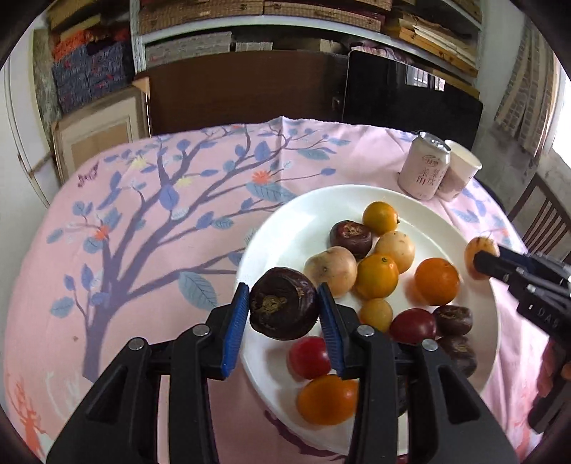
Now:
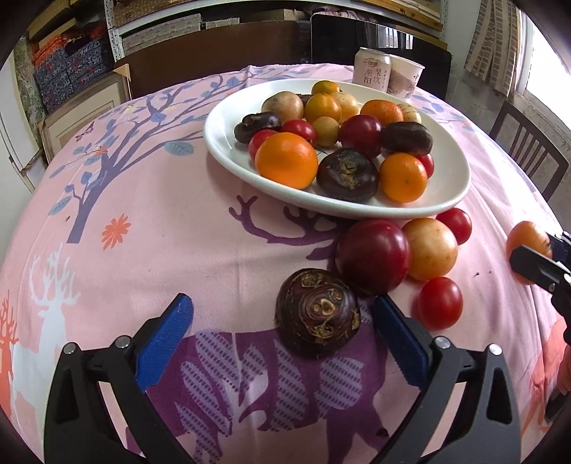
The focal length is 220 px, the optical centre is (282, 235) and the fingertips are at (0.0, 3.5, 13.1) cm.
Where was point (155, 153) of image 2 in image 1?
[166, 289]
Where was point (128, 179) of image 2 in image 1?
[139, 322]
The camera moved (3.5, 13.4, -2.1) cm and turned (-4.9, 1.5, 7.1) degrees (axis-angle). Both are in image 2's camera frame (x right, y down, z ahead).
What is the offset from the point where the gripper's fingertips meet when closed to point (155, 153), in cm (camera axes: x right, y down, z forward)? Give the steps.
Same point in image 1: (166, 289)
Lens distortion: too large to triangulate
Depth ≈ 19.9 cm
Right of the camera ≈ -13.9 cm
Down from the camera ≈ -9.0 cm
Offset = (right, down, depth) - fingertips = (-13.9, -9.0, 19.9) - (0.0, 3.5, 13.1) = (-13.9, -12.5, 6.8) cm
Between the fingers? no
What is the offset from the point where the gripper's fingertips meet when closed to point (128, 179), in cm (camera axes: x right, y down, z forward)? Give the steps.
Same point in image 1: (139, 322)
Lens distortion: too large to triangulate
Depth ≈ 17.7 cm
Right of the camera ≈ -15.5 cm
Down from the camera ≈ -5.6 cm
Offset = (right, down, depth) - fingertips = (-15.5, -5.6, 17.7) - (0.0, 3.5, 13.1) = (-15.5, -9.1, 4.6) cm
Between the fingers? no
